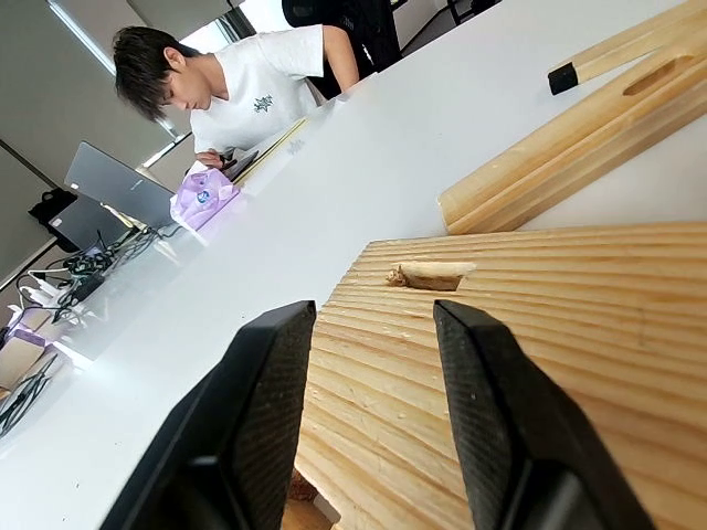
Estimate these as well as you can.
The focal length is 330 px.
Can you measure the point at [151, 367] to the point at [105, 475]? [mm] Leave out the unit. 95
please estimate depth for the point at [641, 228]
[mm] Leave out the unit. 95
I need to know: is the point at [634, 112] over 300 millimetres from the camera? No
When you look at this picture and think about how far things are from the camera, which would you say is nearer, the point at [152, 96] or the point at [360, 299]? point at [360, 299]
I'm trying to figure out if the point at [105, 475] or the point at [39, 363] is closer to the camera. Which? point at [105, 475]
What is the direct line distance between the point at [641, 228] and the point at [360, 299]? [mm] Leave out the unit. 97
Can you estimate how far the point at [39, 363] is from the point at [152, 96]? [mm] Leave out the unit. 752
